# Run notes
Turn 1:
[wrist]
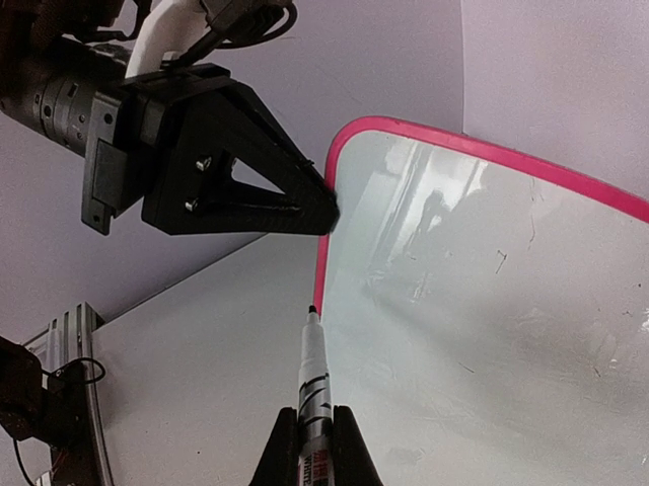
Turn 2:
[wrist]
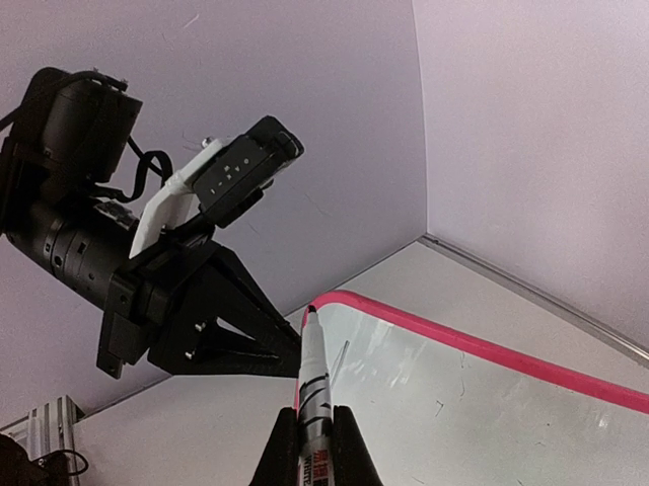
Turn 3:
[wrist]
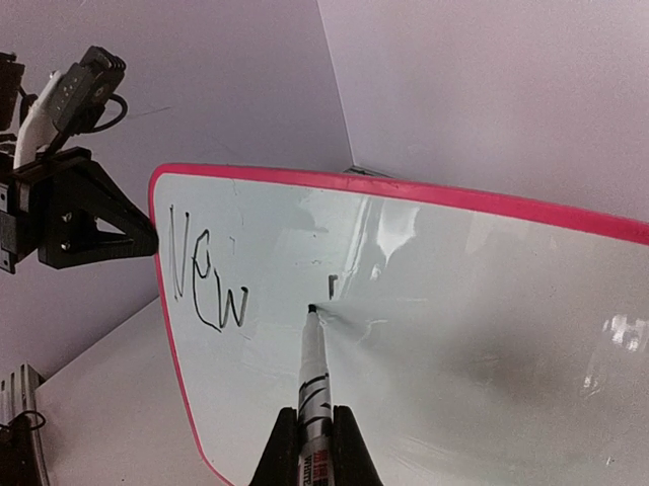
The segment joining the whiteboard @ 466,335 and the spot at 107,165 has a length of 49.0 centimeters.
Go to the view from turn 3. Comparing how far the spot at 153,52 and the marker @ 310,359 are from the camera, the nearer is the marker @ 310,359.
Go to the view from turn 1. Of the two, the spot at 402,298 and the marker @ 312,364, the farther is the spot at 402,298.
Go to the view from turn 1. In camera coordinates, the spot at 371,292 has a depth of 15.8 centimeters.
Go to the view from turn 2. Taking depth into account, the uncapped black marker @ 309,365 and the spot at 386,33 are 55.9 centimeters apart.
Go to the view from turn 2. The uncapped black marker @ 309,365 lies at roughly 10.9 centimeters from the camera.
